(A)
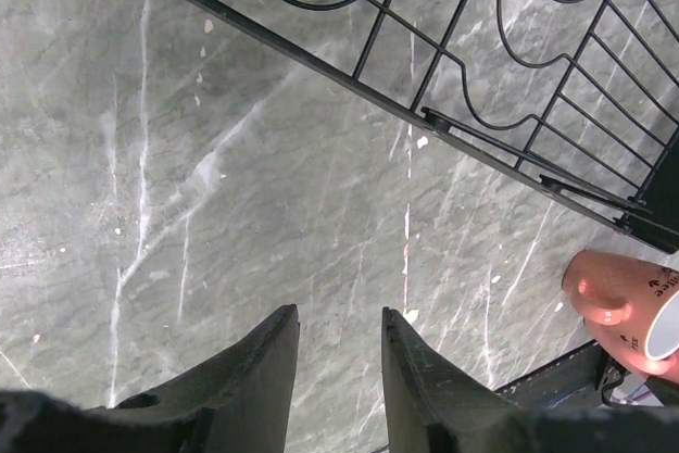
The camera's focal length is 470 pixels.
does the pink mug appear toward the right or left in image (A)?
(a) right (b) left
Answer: (a)
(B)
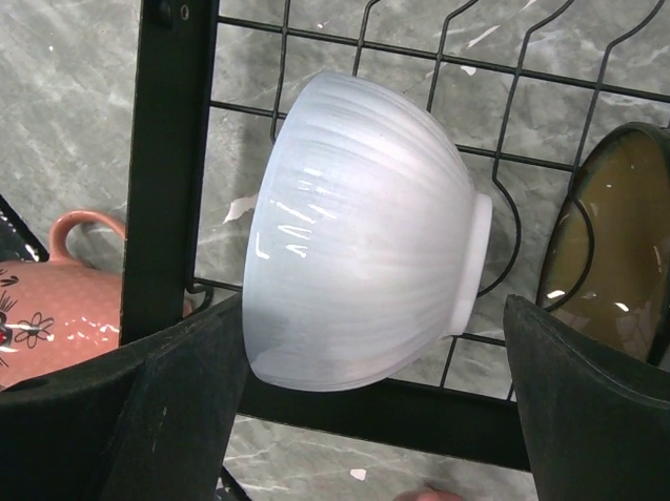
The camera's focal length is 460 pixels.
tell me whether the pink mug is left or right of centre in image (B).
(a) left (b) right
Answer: (a)
